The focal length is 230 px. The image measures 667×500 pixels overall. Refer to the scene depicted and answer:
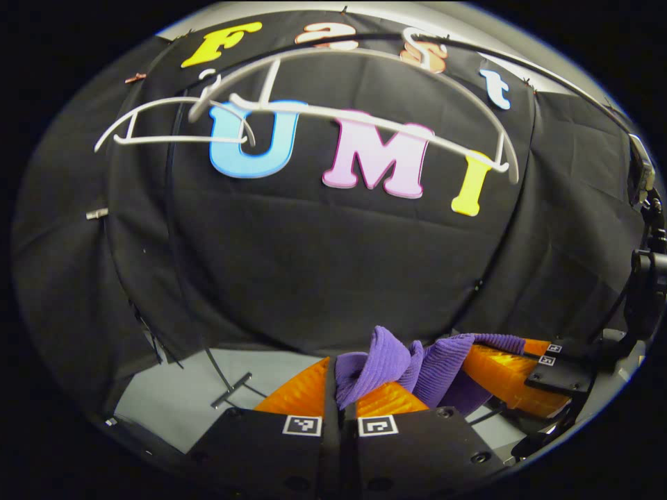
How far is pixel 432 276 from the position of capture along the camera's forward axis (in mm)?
832

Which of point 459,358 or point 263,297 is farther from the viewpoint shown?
point 263,297

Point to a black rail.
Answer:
[549, 75]

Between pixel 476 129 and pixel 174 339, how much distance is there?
170.1 centimetres

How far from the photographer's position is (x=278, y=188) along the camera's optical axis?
24.87 inches

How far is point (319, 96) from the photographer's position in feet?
1.708

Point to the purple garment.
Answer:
(415, 364)

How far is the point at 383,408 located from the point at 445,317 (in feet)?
3.654

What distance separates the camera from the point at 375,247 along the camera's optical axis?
0.744 meters

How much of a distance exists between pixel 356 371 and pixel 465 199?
789mm

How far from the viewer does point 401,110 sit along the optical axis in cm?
53.9

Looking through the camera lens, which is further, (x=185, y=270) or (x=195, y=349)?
(x=195, y=349)

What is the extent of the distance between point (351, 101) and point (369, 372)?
72.8cm

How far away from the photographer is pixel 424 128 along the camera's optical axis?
56.3cm

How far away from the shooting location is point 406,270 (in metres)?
0.803

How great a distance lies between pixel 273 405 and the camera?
0.235ft

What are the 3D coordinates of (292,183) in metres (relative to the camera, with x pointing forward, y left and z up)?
(0.629, 0.122, 0.225)

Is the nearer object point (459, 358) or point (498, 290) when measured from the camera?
point (459, 358)

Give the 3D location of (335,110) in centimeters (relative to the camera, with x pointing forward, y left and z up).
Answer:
(53.7, -0.3, 46.7)
